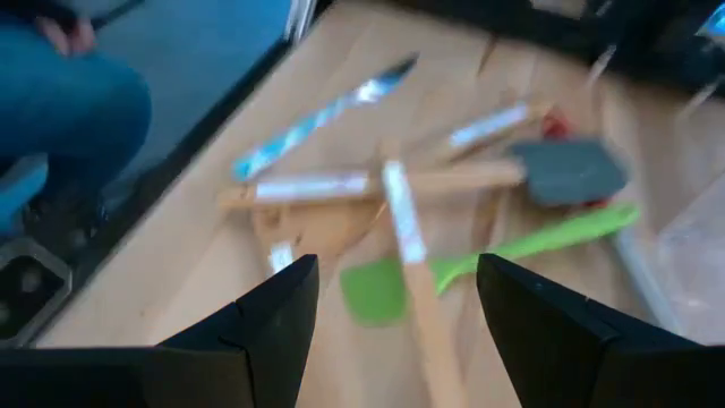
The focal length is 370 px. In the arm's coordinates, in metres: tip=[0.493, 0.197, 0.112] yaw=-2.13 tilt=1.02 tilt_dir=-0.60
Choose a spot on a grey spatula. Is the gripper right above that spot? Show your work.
Grey spatula: pixel (565, 170)
Going straight down, the gripper lands at: (374, 371)
Offset right in the image ≈ 0.143 m
Offset up in the image ≈ 0.137 m
Image right, in the arm's axes = (cos(yaw), sin(yaw)) = (cos(-2.13), sin(-2.13)) = (-0.531, -0.848)
Image up, in the arm's axes = (-sin(yaw), cos(yaw)) = (0.848, -0.531)
Move = offset right * image right + offset up * image up = 0.143 * (-0.531, -0.848) + 0.137 * (0.848, -0.531) = (0.040, -0.194) m
New position = tip + move = (0.493, 0.197) + (0.040, -0.194) = (0.533, 0.003) m
Distance to move = sqrt(0.040^2 + (-0.194)^2) = 0.198 m
Lined up (within 0.02 m)? 0.198 >= 0.02, so no
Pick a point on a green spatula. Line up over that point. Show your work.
Green spatula: pixel (530, 244)
Going straight down, the gripper lands at: (374, 371)
Offset right in the image ≈ 0.104 m
Offset up in the image ≈ 0.077 m
Image right, in the arm's axes = (cos(yaw), sin(yaw)) = (cos(-2.13), sin(-2.13)) = (-0.531, -0.848)
Image up, in the arm's axes = (-sin(yaw), cos(yaw)) = (0.848, -0.531)
Move = offset right * image right + offset up * image up = 0.104 * (-0.531, -0.848) + 0.077 * (0.848, -0.531) = (0.010, -0.129) m
New position = tip + move = (0.493, 0.197) + (0.010, -0.129) = (0.503, 0.068) m
Distance to move = sqrt(0.010^2 + (-0.129)^2) = 0.129 m
Lined up before the move (within 0.02 m)? 0.129 >= 0.02, so no
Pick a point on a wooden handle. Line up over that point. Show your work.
Wooden handle: pixel (402, 226)
Going straight down, the gripper lands at: (374, 371)
Offset right in the image ≈ 0.016 m
Offset up in the image ≈ 0.081 m
Image right, in the arm's axes = (cos(yaw), sin(yaw)) = (cos(-2.13), sin(-2.13)) = (-0.531, -0.848)
Image up, in the arm's axes = (-sin(yaw), cos(yaw)) = (0.848, -0.531)
Move = offset right * image right + offset up * image up = 0.016 * (-0.531, -0.848) + 0.081 * (0.848, -0.531) = (0.060, -0.057) m
New position = tip + move = (0.493, 0.197) + (0.060, -0.057) = (0.553, 0.140) m
Distance to move = sqrt(0.060^2 + (-0.057)^2) = 0.083 m
Lined up before the move (within 0.02 m)? 0.083 >= 0.02, so no
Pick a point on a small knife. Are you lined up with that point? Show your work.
Small knife: pixel (329, 108)
Going straight down, the gripper lands at: (374, 371)
Offset right in the image ≈ -0.041 m
Offset up in the image ≈ 0.218 m
Image right, in the arm's axes = (cos(yaw), sin(yaw)) = (cos(-2.13), sin(-2.13)) = (-0.531, -0.848)
Image up, in the arm's axes = (-sin(yaw), cos(yaw)) = (0.848, -0.531)
Move = offset right * image right + offset up * image up = -0.041 * (-0.531, -0.848) + 0.218 * (0.848, -0.531) = (0.207, -0.081) m
New position = tip + move = (0.493, 0.197) + (0.207, -0.081) = (0.700, 0.116) m
Distance to move = sqrt(0.207^2 + (-0.081)^2) = 0.222 m
Lined up (within 0.02 m)? 0.222 >= 0.02, so no
